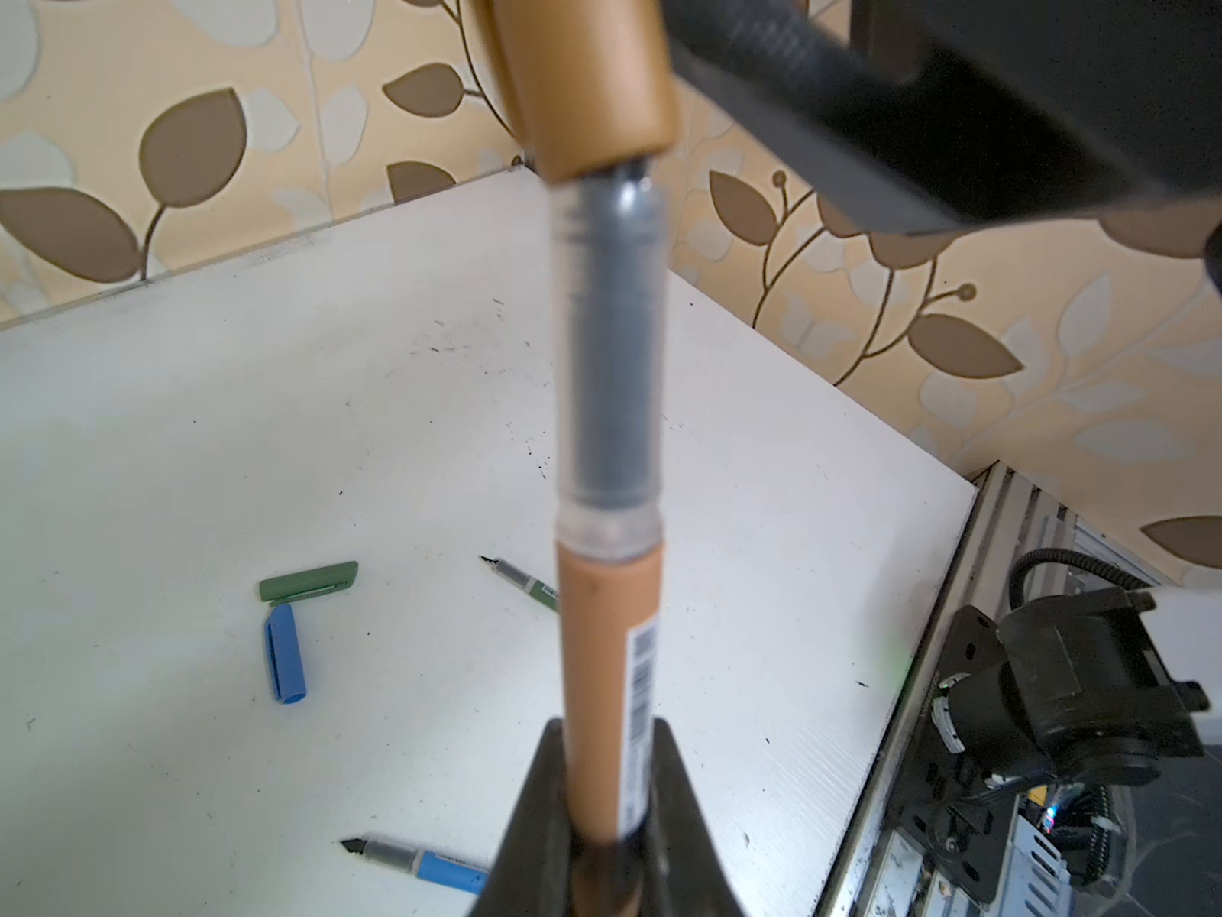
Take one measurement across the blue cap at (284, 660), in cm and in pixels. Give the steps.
Physical size ≈ 5.8 cm
Edges: (275, 606), (292, 702)
Size in pixels = √((292 - 275)² + (702 - 606)²) = 97 px
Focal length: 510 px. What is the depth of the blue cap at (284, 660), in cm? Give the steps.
Distance from the camera = focal length × physical size / size in pixels = 510 × 5.8 / 97 = 30.5 cm
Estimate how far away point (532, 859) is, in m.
0.063
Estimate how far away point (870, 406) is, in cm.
64.8
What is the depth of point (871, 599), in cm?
43.8
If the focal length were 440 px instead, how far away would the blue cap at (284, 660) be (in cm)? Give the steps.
Distance from the camera = focal length × physical size / size in pixels = 440 × 5.8 / 97 = 26.3 cm
